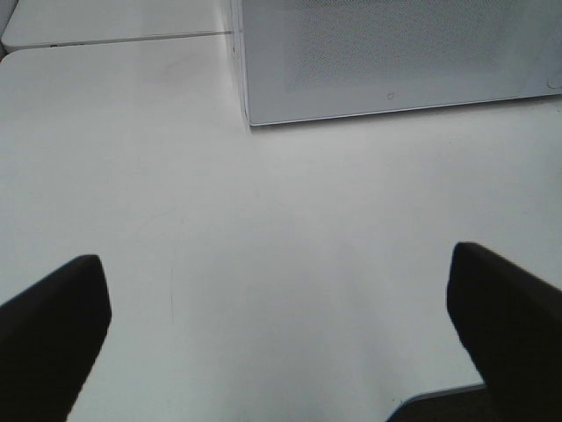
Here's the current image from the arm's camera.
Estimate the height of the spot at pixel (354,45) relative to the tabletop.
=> about 11.3 centimeters
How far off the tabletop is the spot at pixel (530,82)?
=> about 3.3 centimeters
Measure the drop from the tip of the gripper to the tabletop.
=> about 24.9 centimeters
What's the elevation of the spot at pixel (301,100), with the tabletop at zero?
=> about 5.0 centimeters
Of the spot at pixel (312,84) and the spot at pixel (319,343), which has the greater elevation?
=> the spot at pixel (312,84)
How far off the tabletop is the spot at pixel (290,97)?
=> about 5.5 centimeters
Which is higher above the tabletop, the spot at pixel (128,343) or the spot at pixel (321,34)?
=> the spot at pixel (321,34)
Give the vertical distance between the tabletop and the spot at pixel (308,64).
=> about 9.5 centimeters
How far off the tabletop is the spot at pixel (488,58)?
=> about 7.5 centimeters
